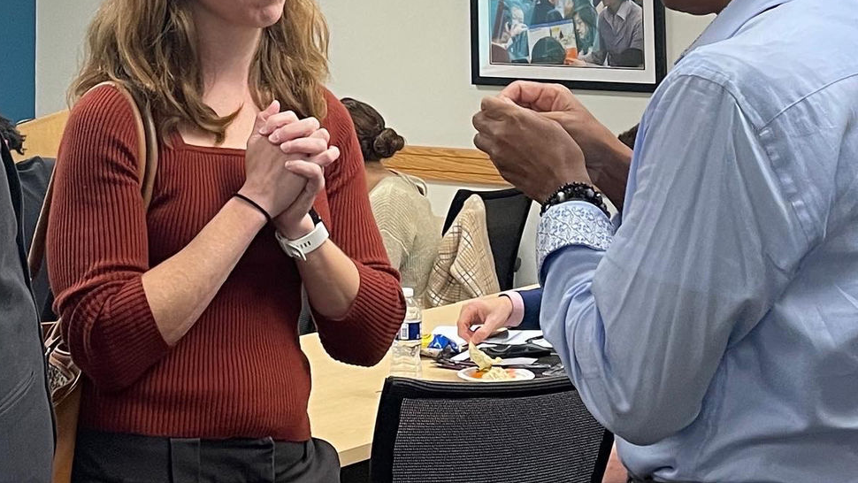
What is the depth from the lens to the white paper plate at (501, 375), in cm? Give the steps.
Edges: (457, 374), (535, 374)
Physical size parallel to the image plane: about 18.0 cm
Size in pixels = 535 - 457 = 78 px
Focal length: about 1400 px
Depth = focal length * physical size / size in pixels = 1400 * 18.0 / 78 = 323.1 cm
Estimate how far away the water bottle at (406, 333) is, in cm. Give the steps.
Edges: (407, 287), (405, 377)
Physical size parallel to the image plane: about 21.3 cm
Size in pixels = sqrt((407 - 405)^2 + (377 - 287)^2) = 90 px
Depth = focal length * physical size / size in pixels = 1400 * 21.3 / 90 = 331.3 cm
